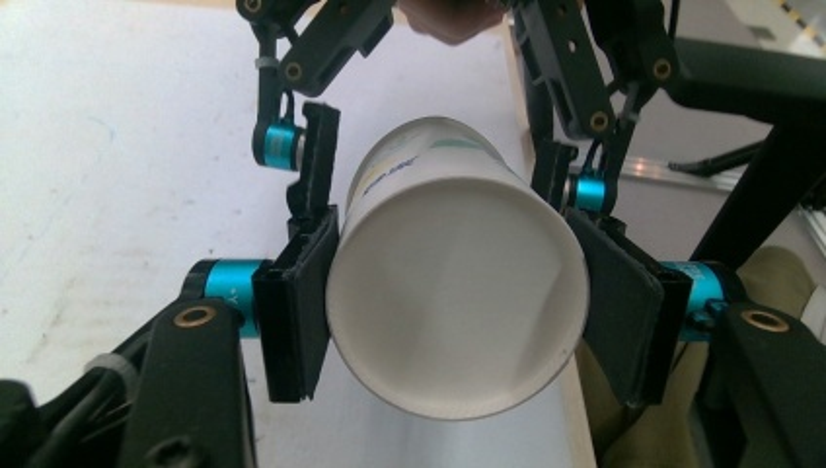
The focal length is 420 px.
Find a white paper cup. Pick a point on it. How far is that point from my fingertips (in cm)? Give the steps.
Where the fingertips would meet: at (449, 261), depth ≈ 11.4 cm
White paper cup: at (456, 285), depth ≈ 8.6 cm
Forward = object depth - fingertip depth = 8.6 - 11.4 = -2.8 cm
Right of the fingertips ≈ -0.1 cm
Down from the fingertips ≈ 0.3 cm
Straight-line distance = √(forward² + right² + down²) = √((-2.8)² + (-0.1)² + 0.3²) = 2.8 cm
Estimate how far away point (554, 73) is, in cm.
12.7
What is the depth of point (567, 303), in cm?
8.8
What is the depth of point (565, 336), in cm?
8.9
